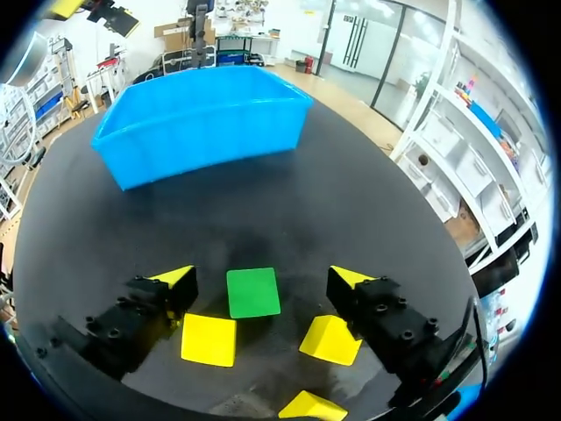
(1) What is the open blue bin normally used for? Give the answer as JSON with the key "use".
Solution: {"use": "holding or storing things"}
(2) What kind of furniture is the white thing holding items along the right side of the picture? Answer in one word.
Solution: Shelves
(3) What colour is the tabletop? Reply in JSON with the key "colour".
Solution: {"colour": "black"}
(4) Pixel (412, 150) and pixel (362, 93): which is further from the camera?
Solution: pixel (362, 93)
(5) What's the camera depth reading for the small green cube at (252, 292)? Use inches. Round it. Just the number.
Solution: 4
